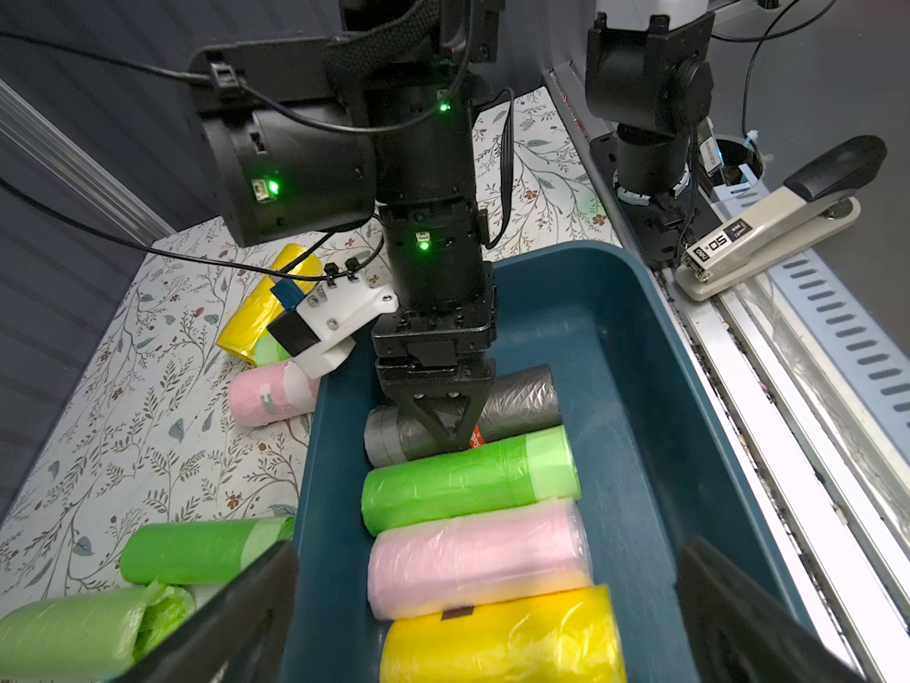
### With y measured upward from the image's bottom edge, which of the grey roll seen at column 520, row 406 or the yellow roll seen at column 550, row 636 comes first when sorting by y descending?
The grey roll.

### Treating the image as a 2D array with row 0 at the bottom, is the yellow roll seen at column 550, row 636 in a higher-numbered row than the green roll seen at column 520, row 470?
No.

